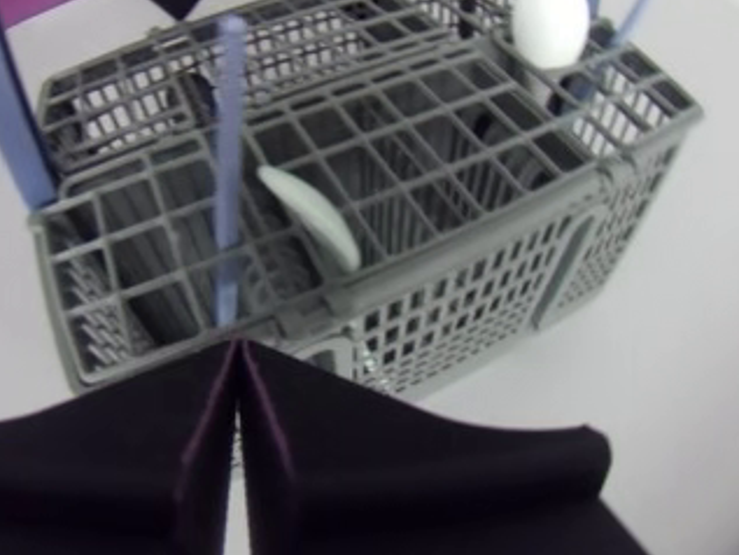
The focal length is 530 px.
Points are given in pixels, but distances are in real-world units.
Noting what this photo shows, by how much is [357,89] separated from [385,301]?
72 mm

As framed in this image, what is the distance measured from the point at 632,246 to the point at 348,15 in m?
0.197

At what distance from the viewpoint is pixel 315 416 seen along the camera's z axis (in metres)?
0.064

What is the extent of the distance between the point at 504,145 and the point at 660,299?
169mm

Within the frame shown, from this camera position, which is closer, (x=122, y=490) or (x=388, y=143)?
(x=122, y=490)

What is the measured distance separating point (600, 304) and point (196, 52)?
0.224 m

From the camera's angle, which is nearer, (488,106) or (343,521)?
(343,521)

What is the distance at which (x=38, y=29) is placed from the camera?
439 mm

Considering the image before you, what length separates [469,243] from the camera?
144 millimetres

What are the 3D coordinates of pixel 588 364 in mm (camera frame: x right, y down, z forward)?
(107, 43, 238)

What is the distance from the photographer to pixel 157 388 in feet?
0.221

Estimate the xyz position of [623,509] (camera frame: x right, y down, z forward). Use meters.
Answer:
(0.117, 0.103, 0.199)

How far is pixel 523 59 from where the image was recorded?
0.178 meters

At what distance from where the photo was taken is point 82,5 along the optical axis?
18.20 inches

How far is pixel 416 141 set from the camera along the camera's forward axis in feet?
0.507

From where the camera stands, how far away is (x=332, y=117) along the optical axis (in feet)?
0.534

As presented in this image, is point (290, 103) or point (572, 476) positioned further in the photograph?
point (290, 103)
